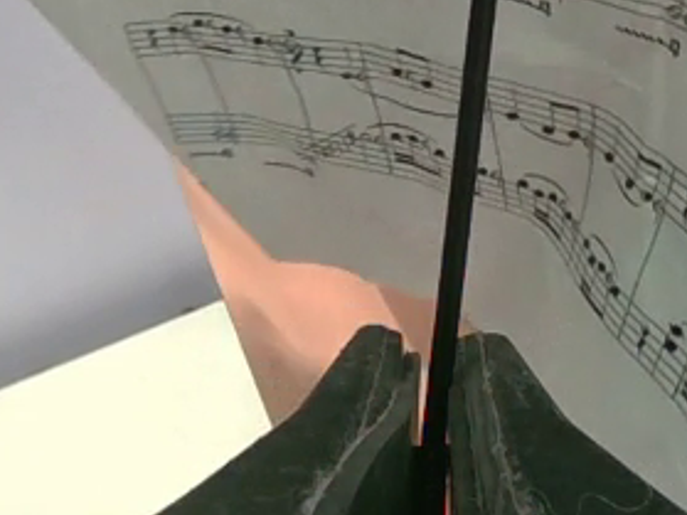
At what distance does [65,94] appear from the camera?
80.3cm

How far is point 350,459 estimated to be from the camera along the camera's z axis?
0.314ft

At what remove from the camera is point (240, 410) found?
2.741ft

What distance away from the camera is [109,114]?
2.727 feet

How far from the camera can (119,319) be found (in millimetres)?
938

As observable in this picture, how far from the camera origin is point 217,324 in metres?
0.917

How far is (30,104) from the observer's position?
2.600ft
